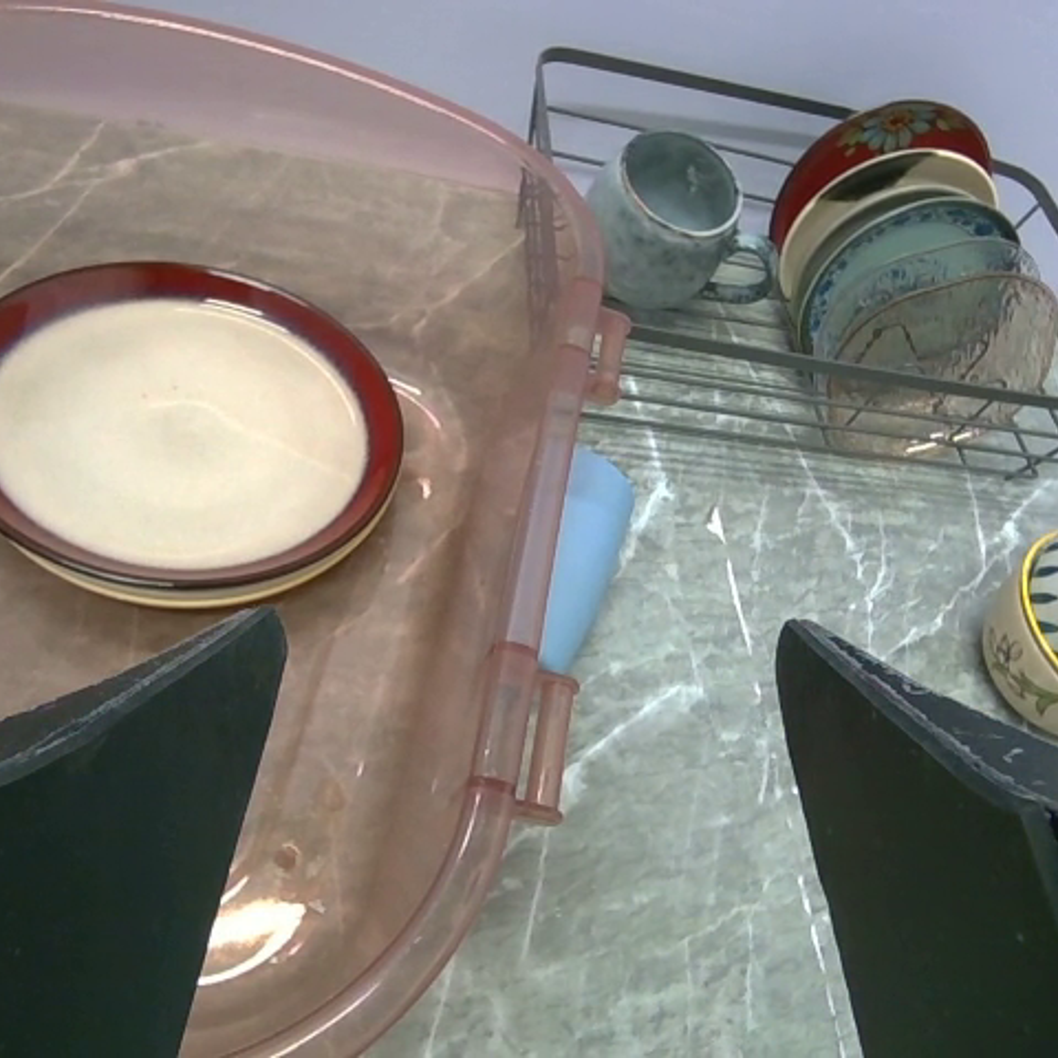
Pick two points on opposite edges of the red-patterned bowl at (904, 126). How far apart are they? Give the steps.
True span: about 13.3 cm
Opposite edges: (778, 194), (975, 123)
Apparent span = sqrt((975 - 778)^2 + (194 - 123)^2) = 209 px
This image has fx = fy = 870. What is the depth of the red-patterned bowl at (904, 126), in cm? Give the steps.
Depth = focal length * true span / apparent span = 870 * 13.3 / 209 = 55.4 cm
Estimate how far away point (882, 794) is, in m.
0.100
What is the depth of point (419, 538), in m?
0.459
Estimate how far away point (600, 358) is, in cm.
35.1
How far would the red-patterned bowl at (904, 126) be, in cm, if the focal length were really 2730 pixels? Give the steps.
Depth = focal length * true span / apparent span = 2730 * 13.3 / 209 = 173.7 cm
